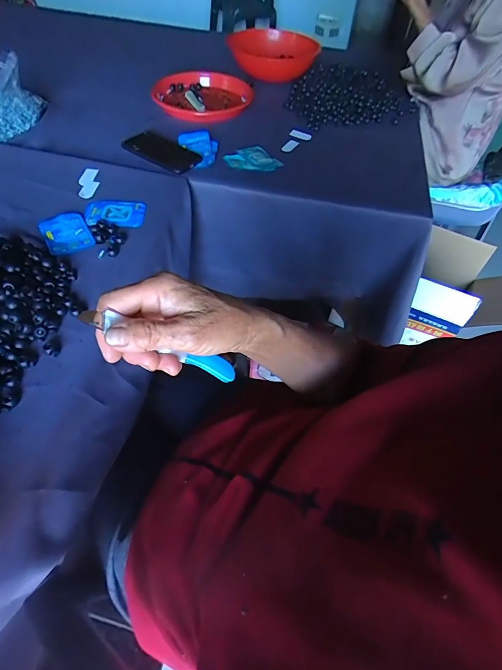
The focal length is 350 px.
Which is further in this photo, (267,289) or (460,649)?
(267,289)

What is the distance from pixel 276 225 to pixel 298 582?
64.8 centimetres

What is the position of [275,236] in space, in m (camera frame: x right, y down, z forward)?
(0.053, -0.208, 0.755)

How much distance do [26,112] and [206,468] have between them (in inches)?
33.87

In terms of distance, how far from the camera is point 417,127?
0.91m

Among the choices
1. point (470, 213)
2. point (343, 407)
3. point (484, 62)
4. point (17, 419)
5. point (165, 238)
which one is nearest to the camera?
point (343, 407)

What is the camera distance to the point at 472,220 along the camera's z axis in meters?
1.07

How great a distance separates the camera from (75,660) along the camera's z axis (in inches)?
11.91

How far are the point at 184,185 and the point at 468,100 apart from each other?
2.472 feet

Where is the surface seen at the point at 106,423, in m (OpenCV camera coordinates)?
(-0.199, 0.122, 0.491)

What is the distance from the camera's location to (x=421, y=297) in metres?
1.11

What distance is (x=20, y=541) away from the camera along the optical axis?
1.233 feet

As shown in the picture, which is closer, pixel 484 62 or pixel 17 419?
pixel 17 419

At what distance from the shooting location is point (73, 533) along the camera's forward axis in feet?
1.42

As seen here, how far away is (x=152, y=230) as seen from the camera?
610 millimetres

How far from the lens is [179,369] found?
0.28 meters

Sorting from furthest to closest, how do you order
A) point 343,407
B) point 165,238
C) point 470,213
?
point 470,213
point 165,238
point 343,407

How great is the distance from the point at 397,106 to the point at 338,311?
1.848 ft

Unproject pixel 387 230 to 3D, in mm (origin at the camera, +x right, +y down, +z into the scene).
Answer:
(270, -206, 694)

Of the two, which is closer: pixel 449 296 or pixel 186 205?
pixel 186 205

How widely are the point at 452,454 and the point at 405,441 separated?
0.03 metres

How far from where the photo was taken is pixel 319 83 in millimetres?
931

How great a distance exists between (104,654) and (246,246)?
68.6 cm
